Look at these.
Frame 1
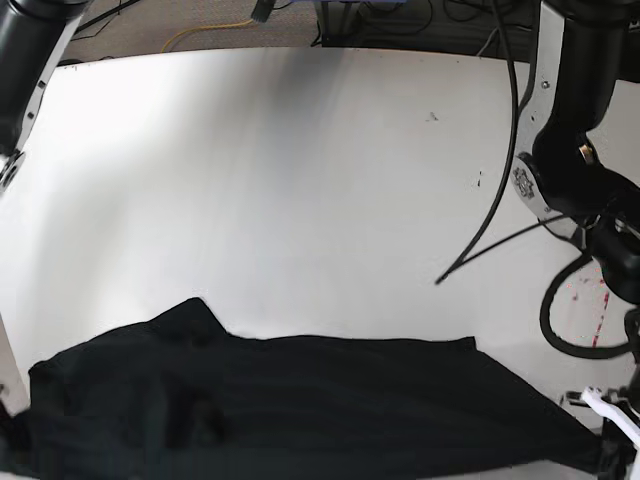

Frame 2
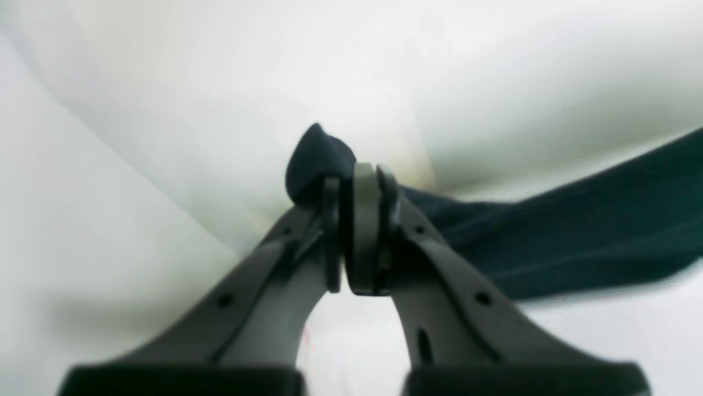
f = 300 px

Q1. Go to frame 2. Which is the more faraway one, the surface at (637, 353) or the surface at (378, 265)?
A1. The more distant is the surface at (637, 353).

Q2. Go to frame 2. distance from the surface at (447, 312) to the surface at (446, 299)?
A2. Roughly 0.3 cm in a straight line.

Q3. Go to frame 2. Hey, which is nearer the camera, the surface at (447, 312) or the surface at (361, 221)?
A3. The surface at (447, 312), I think.

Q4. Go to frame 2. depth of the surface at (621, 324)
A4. I'd say 41.0 cm.

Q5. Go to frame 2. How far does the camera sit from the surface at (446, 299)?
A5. It's about 6.5 cm away.

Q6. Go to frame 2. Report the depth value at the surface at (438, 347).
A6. The camera is 7.0 cm from the surface at (438, 347).

